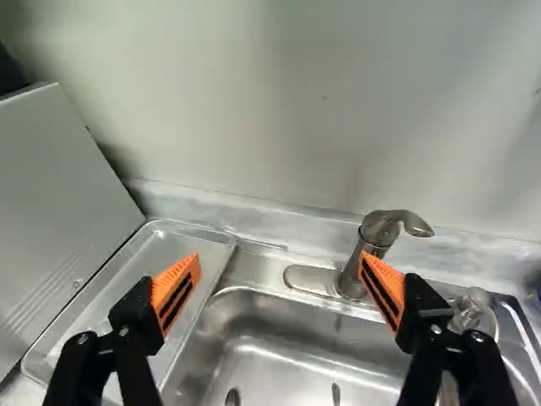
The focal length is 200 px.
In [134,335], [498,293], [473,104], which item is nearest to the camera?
[134,335]

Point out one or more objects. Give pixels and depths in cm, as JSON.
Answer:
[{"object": "shallow grey tray", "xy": [151, 270], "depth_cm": 41.7}]

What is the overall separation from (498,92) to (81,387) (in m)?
0.43

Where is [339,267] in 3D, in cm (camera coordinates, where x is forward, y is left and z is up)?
(41.6, -12.5, -11.7)

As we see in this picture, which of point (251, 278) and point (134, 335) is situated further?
point (251, 278)

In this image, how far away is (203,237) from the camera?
0.47 metres

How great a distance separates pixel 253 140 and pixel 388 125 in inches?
8.16

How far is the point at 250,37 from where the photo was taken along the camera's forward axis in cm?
24.7

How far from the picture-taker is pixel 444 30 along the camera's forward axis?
0.20 meters

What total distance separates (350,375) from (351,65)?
587mm

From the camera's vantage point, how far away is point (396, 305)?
0.12 meters

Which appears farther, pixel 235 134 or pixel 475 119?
pixel 235 134

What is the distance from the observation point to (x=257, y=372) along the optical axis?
456 mm

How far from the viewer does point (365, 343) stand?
396 millimetres

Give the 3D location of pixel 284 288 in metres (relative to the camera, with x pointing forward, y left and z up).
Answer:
(0.393, -0.011, -0.152)

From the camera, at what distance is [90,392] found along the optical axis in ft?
0.29

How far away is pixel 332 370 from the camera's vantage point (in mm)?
453

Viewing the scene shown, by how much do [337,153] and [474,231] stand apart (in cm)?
29.9
